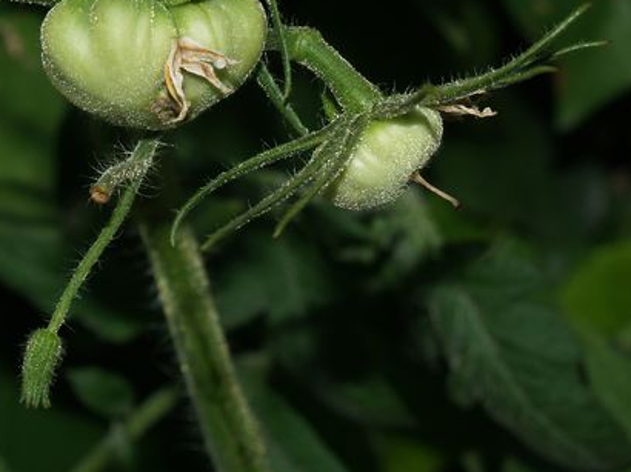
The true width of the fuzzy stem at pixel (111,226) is 0.002 m.
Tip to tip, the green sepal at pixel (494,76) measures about 0.033 m.
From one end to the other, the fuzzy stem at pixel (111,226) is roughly 0.030 m.
